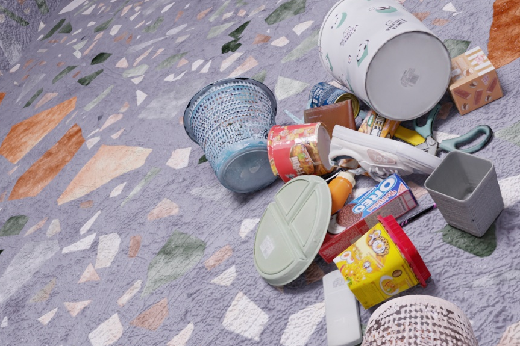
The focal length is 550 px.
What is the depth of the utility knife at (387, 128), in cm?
119.8
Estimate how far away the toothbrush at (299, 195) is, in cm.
117.7
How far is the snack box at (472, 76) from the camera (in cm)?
114.0
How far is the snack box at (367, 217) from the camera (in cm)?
104.2
